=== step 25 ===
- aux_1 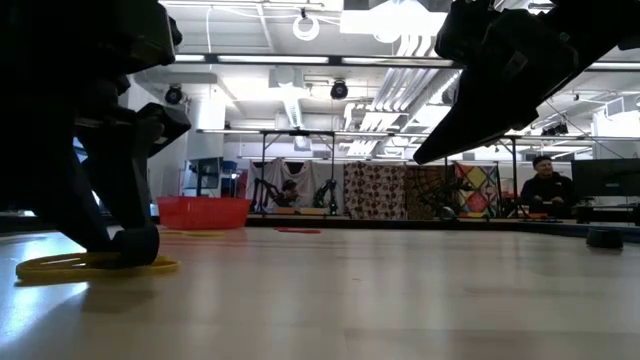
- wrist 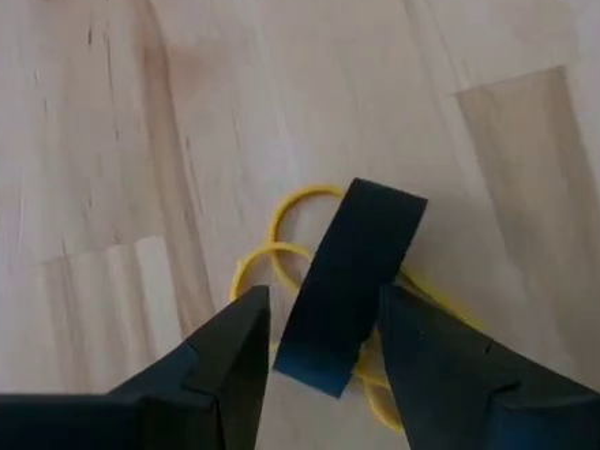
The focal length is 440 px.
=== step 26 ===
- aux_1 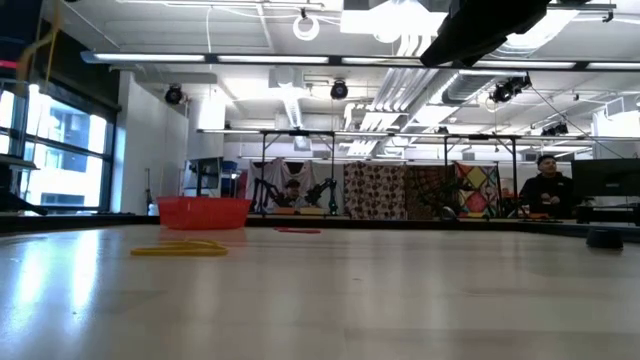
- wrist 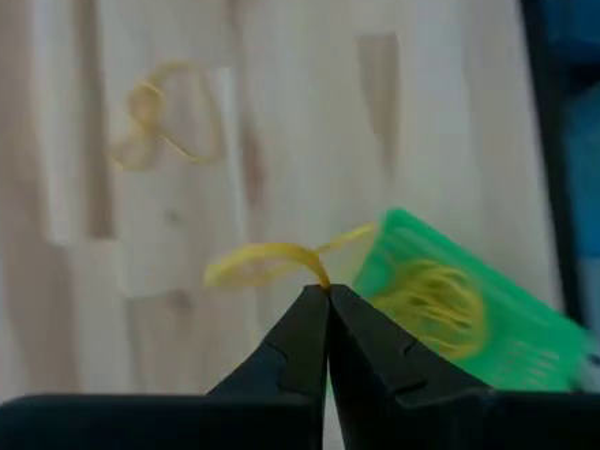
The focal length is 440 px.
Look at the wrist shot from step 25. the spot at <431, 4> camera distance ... 14 cm
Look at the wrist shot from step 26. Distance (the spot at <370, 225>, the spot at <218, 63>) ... 16 cm
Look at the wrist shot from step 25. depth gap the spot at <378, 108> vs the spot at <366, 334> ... 3 cm
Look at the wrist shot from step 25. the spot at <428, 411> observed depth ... 8 cm
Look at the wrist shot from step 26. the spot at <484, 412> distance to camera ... 4 cm
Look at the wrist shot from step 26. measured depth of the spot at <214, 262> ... 30 cm
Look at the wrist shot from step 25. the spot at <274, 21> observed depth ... 14 cm
